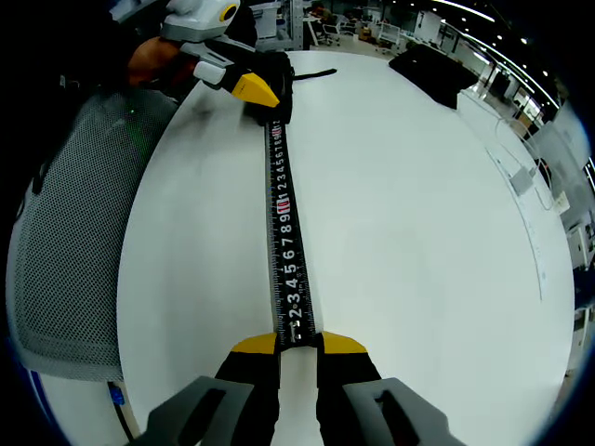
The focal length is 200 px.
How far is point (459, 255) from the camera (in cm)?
14.4
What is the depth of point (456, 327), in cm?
11.9
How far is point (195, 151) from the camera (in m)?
0.20
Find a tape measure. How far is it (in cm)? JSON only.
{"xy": [288, 274], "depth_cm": 12.4}
